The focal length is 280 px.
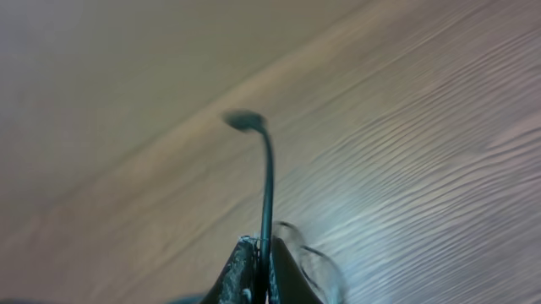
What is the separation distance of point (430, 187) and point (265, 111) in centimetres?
31.7

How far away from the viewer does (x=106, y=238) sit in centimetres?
56.0

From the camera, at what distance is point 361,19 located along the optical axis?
56.9cm

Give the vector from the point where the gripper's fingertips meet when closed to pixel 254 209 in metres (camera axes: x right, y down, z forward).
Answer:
(-0.024, 0.065, 0.373)

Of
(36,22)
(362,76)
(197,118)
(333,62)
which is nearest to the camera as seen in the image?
(36,22)

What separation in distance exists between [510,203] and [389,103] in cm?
21.4

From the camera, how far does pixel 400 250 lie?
36.4cm

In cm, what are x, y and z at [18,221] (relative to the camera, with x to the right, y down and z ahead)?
(-60.7, 17.3, 66.0)

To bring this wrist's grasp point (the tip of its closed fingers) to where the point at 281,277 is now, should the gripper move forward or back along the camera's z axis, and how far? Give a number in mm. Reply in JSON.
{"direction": "back", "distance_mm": 28}

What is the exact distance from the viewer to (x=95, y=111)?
0.53 metres

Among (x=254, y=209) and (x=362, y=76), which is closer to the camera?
(x=254, y=209)

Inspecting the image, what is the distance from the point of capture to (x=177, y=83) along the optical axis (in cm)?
55.9

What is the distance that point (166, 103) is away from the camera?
23.03 inches

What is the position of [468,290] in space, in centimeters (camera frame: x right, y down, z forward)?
(23.7, 16.5, 32.1)

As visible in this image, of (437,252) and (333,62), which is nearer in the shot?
(437,252)

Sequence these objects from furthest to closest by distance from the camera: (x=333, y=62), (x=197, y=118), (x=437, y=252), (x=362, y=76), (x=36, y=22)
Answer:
(x=197, y=118), (x=333, y=62), (x=362, y=76), (x=36, y=22), (x=437, y=252)

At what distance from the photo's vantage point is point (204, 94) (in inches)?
23.87

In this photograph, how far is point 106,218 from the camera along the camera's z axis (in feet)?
1.92

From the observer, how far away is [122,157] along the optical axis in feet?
2.10

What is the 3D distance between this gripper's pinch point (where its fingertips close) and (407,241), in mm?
340

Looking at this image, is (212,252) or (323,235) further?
(212,252)

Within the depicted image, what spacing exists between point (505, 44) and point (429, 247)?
350mm

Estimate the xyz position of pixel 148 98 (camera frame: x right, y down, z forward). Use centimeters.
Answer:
(-24.5, -10.7, 55.9)

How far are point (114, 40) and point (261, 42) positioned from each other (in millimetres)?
272

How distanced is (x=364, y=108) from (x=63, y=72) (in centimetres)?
51.7

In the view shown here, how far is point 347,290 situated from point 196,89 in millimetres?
469

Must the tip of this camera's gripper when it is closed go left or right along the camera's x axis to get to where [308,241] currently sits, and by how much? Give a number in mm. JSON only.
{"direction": "right", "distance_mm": 62}
